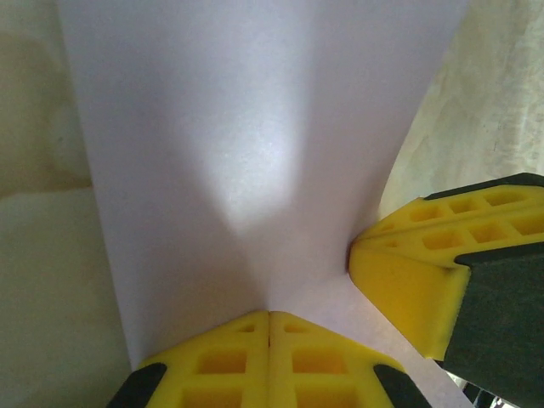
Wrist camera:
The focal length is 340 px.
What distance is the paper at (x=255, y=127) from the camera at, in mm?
78
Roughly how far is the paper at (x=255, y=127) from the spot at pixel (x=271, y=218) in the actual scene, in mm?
24
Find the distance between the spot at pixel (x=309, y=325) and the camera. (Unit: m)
0.082
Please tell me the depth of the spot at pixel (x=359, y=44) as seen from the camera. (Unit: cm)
10.1
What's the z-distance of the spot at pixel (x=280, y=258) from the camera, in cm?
9.3
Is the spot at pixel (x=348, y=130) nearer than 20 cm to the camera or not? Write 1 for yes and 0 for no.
1
